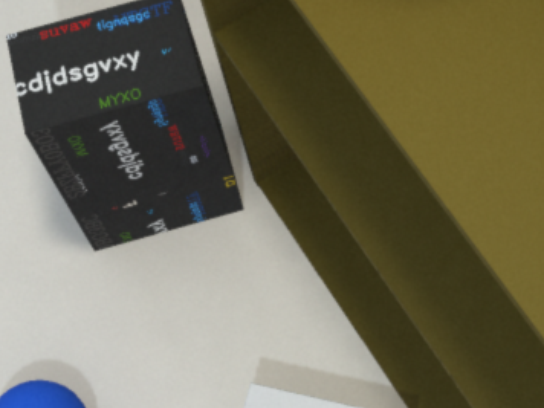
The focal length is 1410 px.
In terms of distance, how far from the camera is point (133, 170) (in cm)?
76.2

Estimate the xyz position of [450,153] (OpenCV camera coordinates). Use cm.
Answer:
(5.8, -1.6, 45.6)

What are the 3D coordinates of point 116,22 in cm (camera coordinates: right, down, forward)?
(-7.9, -9.3, 72.3)

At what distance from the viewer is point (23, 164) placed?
87.0 cm

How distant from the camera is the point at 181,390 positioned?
31.40 inches

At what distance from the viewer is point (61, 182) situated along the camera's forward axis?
755mm

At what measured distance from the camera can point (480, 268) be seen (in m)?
0.620

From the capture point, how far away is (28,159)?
0.871 meters

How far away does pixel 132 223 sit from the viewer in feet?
2.686

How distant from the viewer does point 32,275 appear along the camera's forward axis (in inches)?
32.99

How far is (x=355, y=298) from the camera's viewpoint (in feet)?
2.632

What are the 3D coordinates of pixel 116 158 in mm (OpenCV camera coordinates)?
(-82, -24, 746)
